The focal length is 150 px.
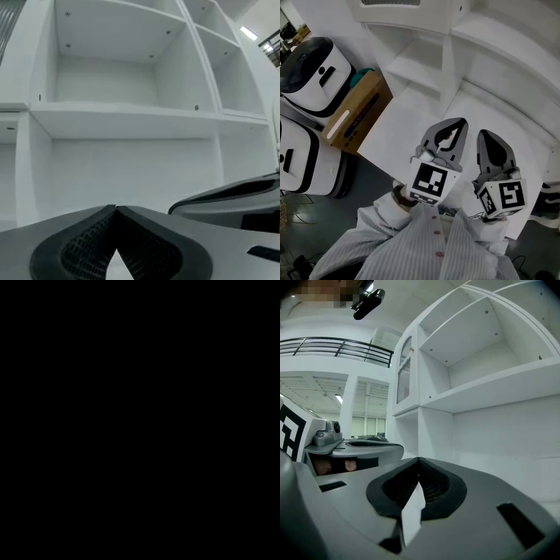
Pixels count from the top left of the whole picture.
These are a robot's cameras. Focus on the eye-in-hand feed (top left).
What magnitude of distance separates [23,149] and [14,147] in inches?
9.87

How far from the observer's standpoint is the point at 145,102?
21.68 inches

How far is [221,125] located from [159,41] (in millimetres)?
346

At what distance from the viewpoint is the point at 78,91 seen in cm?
45.2

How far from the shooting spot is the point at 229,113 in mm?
380

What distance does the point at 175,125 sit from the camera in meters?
0.380

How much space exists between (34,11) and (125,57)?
37.4cm

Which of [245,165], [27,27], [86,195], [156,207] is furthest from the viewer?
[245,165]

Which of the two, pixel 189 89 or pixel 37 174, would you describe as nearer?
pixel 37 174

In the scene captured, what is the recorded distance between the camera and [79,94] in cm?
45.2

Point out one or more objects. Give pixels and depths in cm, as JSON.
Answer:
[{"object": "white cabinet", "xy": [119, 119], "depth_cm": 28.7}]

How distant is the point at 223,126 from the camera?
43.9cm

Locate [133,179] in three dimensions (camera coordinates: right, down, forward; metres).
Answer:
(-0.019, 0.128, 0.483)

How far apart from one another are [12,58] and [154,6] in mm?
634

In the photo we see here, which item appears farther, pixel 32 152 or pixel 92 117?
pixel 92 117

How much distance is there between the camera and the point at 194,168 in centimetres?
60.4

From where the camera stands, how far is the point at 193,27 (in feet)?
1.315

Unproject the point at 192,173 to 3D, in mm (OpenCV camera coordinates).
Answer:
(214, 133, 597)
